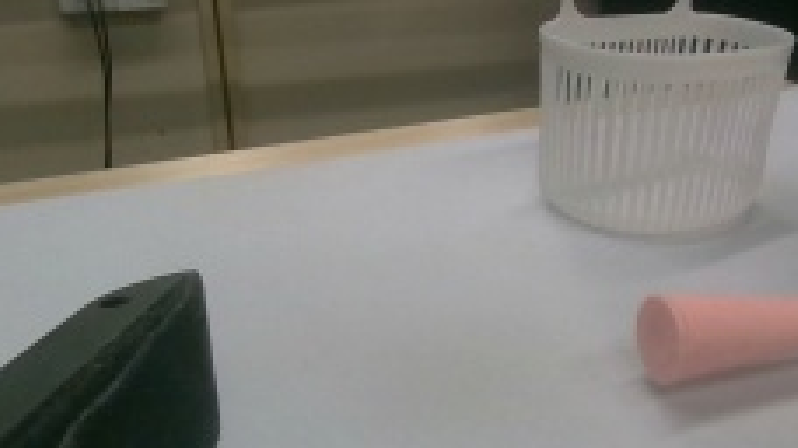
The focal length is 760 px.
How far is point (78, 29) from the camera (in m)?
1.289
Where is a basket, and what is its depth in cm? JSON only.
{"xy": [663, 82], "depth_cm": 34.2}
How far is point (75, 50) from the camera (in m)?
1.301
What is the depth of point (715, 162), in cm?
37.3
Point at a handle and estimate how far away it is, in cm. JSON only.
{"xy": [708, 334], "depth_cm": 25.3}
